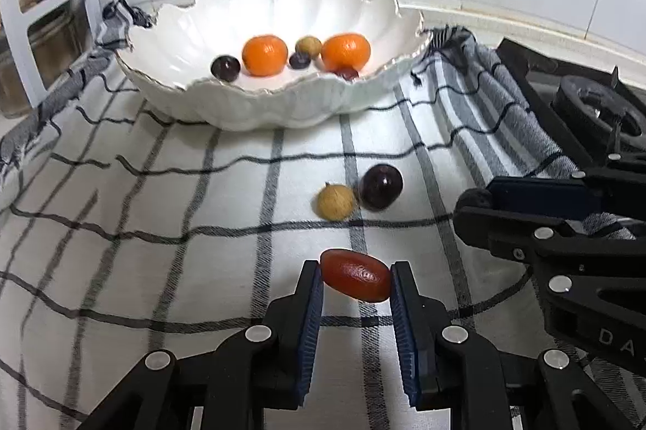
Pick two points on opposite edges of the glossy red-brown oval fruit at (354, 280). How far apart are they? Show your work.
Real size ≈ 1.7 cm
Endpoints: (350, 297), (361, 253)
Apparent size = sqrt((361 - 350)^2 + (297 - 253)^2) = 45 px
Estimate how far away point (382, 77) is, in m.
0.22
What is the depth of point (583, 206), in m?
0.12
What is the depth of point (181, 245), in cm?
17.9
